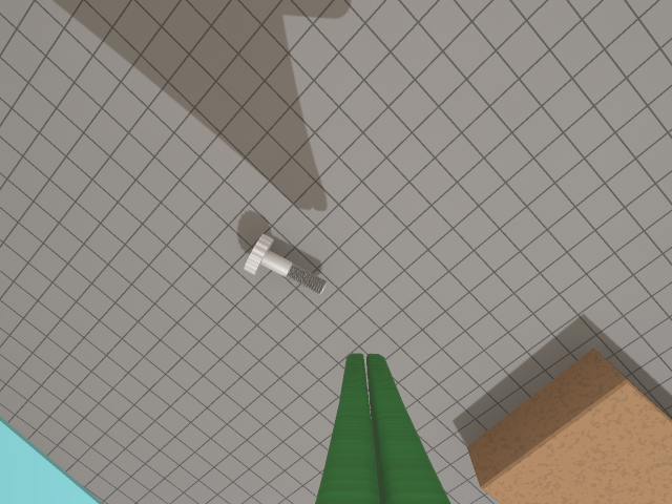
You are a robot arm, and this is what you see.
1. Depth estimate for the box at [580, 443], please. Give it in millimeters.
Maybe 139mm.
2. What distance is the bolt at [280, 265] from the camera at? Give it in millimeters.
Approximately 137mm.
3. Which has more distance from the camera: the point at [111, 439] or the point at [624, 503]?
The point at [111, 439] is further away.
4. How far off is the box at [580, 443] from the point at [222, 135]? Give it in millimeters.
The distance is about 165mm.
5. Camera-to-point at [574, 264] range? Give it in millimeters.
It's roughly 141mm from the lens.
